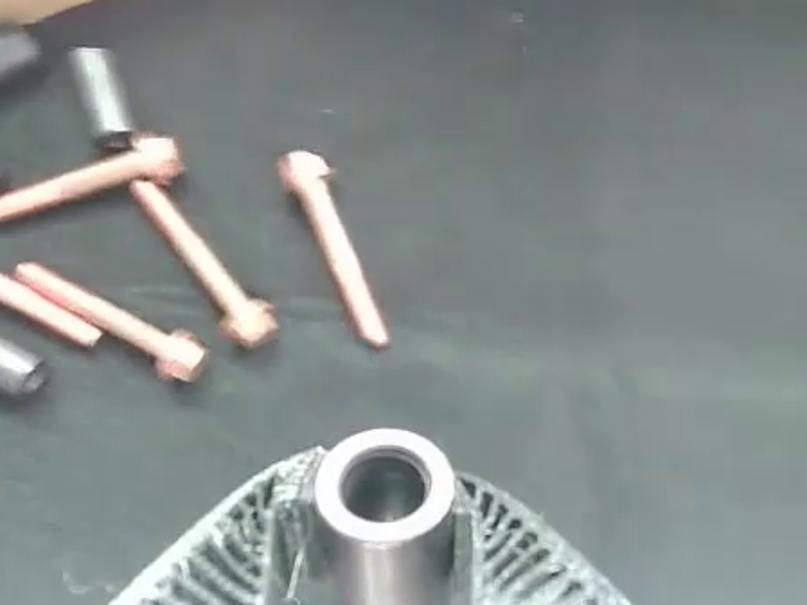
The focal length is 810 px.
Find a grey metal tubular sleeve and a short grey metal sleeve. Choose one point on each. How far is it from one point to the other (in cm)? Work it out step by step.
Grey metal tubular sleeve: at (94, 67), depth ~ 31.7 cm
Short grey metal sleeve: at (385, 483), depth ~ 12.8 cm
Offset in the image plane ~ 17.5 cm
Depth offset = 31.7 - 12.8 = 18.9 cm
Distance = sqrt(offset in the image plane**2 + depth offset**2) = sqrt(17.5**2 + 18.9**2) = 25.8 cm
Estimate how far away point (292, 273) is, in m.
0.33
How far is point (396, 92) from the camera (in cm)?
33.5
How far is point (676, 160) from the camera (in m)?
0.33
